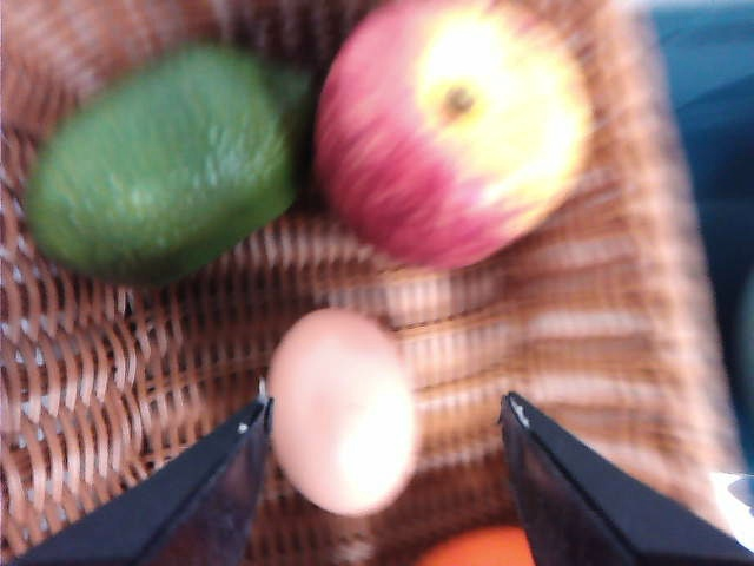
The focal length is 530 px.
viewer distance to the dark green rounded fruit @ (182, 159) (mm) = 130
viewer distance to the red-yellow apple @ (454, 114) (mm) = 123
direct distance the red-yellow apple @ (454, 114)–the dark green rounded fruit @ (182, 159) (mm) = 66
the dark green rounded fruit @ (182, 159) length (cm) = 8.5
